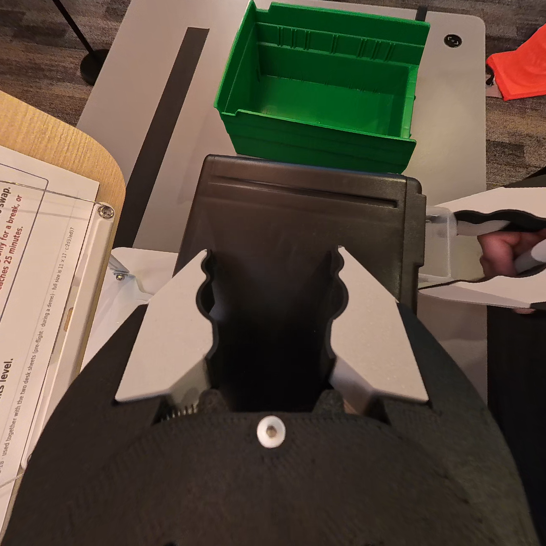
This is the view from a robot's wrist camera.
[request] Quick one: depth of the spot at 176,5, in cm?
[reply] The depth is 50.2 centimeters.
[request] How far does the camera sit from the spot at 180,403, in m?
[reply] 0.065 meters from the camera.
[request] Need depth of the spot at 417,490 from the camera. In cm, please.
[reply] The camera is 4.1 centimeters from the spot at 417,490.
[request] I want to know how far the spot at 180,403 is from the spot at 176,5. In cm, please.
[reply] It comes to 78.3 centimeters.
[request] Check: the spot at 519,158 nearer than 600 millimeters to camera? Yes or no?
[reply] No
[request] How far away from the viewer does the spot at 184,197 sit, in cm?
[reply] Depth: 40.2 centimeters.
